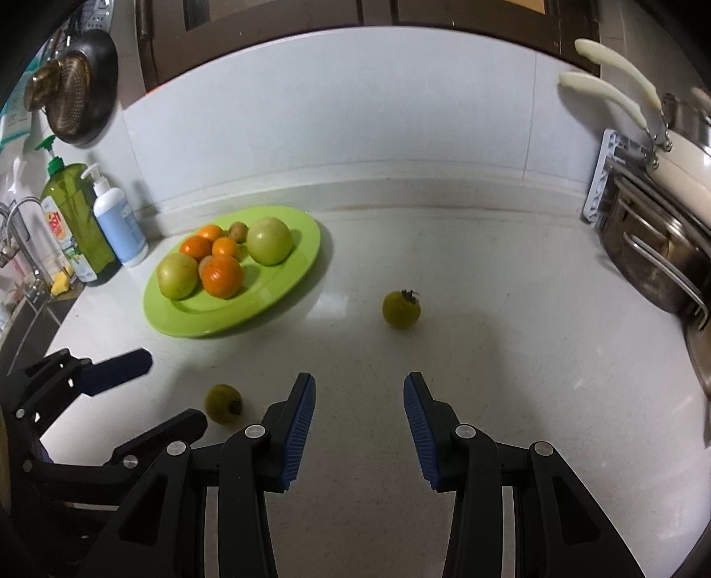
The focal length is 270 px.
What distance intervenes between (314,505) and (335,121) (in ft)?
1.214

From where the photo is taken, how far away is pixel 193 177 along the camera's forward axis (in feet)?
1.054

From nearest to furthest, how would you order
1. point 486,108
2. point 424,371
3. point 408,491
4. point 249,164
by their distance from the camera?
point 408,491, point 424,371, point 486,108, point 249,164

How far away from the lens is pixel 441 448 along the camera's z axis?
0.071 m

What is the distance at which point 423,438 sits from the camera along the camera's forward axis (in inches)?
3.21

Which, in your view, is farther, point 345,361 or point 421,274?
point 421,274

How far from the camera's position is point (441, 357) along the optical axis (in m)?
0.192

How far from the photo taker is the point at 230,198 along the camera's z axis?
33.8 centimetres

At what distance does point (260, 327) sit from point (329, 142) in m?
0.238

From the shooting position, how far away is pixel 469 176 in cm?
31.1

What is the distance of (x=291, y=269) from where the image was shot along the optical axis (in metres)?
0.250

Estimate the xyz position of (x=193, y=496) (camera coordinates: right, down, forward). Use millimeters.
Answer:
(-46, 53, 52)

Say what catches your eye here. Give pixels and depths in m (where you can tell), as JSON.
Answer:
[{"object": "green plate", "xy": [285, 276], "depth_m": 0.244}, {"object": "sink tap", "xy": [33, 264]}, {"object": "green soap bottle", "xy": [73, 222]}]

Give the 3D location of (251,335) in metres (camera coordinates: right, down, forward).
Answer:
(-0.092, 0.025, 0.219)

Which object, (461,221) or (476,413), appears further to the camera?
(461,221)

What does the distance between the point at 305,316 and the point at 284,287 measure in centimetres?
3.0

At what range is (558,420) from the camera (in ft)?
0.470

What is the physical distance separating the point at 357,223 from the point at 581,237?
0.325m
